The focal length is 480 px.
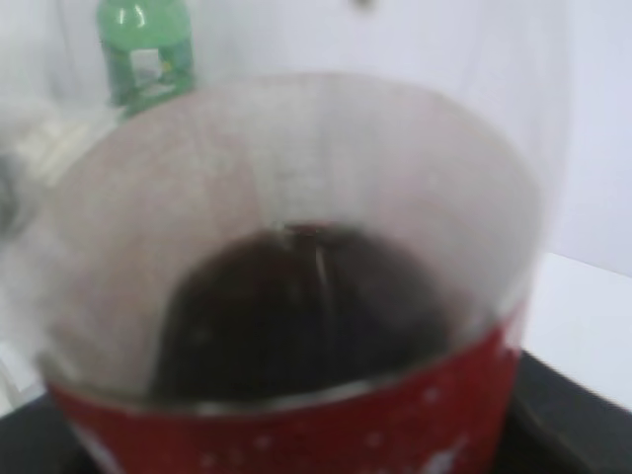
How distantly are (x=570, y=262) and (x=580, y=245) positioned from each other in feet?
0.067

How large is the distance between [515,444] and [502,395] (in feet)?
0.039

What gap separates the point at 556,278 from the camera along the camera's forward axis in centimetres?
36.6

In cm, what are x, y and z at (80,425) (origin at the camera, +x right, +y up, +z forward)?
(-3.2, -2.8, 6.6)

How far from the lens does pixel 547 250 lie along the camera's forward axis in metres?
0.390

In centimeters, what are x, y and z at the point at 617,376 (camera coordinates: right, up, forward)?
(18.8, -9.9, 30.6)

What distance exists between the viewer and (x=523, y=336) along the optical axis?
0.322 m

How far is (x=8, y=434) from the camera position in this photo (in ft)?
0.211

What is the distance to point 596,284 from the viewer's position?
363 millimetres

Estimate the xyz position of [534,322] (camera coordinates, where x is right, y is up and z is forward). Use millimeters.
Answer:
(148, -71, 334)

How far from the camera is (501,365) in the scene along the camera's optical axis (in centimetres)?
8.0

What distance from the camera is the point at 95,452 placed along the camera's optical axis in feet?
0.197

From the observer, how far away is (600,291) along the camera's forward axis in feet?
1.177

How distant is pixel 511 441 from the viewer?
0.061m
